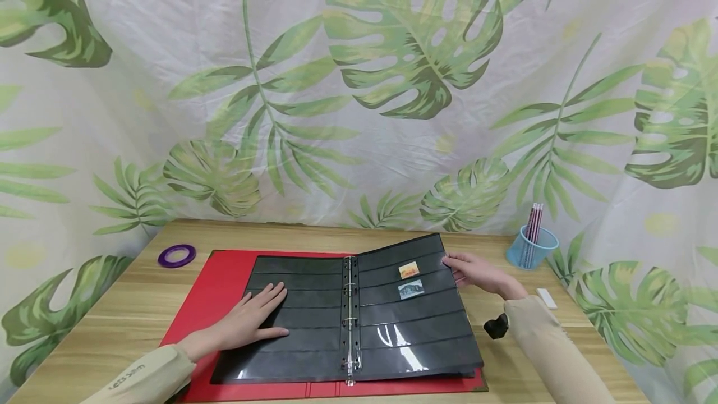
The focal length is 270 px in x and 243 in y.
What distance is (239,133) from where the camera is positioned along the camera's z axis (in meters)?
0.530

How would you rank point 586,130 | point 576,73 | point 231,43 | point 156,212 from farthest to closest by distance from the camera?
point 156,212 → point 586,130 → point 576,73 → point 231,43

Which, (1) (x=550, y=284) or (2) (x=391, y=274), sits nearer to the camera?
(2) (x=391, y=274)

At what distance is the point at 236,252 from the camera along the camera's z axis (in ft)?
2.092

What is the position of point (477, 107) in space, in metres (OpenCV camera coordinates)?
(0.209, -0.210, 0.539)

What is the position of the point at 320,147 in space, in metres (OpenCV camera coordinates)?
(-0.114, -0.136, 0.605)

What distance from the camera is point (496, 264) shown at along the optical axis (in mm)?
714

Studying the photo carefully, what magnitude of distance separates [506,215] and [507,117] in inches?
12.47

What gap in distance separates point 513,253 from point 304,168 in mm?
592

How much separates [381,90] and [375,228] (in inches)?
16.05

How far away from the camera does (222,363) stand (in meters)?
0.457

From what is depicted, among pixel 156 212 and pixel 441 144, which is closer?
pixel 441 144

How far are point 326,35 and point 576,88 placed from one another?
19.73 inches

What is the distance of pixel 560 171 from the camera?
66.5 centimetres

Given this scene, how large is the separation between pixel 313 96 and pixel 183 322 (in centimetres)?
52.4

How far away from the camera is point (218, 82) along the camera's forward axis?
1.564ft

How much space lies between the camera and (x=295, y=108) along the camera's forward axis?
52.5cm

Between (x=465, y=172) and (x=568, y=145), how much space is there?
23.6cm

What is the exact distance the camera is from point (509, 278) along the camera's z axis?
455 millimetres

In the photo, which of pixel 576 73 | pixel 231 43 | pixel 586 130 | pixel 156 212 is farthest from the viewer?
pixel 156 212

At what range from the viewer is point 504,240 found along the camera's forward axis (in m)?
0.790

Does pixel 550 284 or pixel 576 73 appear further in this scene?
pixel 550 284

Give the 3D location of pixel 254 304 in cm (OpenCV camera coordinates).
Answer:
(-21.8, 21.1, 50.6)
